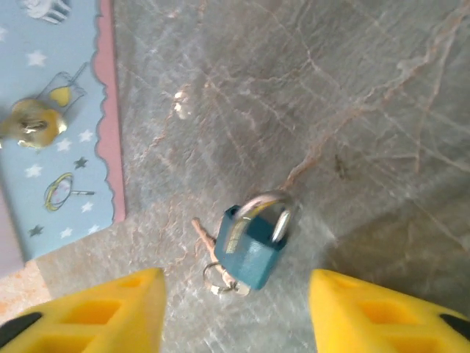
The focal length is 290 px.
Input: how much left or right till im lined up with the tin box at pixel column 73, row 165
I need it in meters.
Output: Left by 0.087 meters
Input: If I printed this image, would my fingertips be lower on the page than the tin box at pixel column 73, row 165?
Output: Yes
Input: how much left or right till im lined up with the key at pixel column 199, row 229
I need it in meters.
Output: Left by 0.019 meters
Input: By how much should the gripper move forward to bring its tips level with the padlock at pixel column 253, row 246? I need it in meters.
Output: 0.011 meters
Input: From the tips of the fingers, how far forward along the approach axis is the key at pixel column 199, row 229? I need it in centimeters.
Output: 4.4 centimeters
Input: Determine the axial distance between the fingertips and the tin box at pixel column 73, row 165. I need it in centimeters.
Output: 6.8 centimeters
